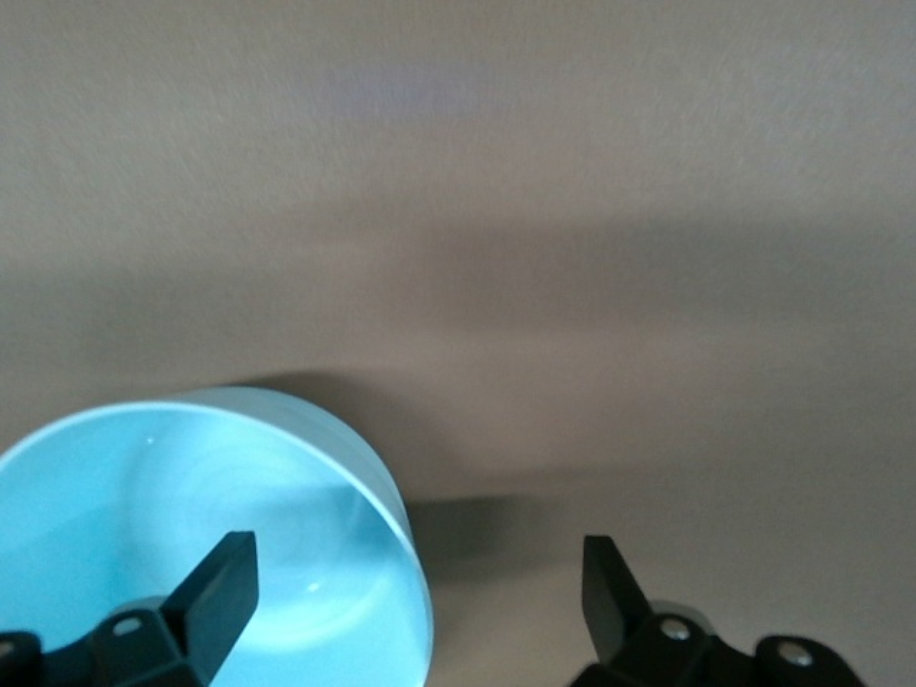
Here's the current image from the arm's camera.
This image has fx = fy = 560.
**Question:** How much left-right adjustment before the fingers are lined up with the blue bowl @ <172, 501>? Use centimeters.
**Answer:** left: 8

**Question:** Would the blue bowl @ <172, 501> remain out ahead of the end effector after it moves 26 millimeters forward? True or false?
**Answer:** false

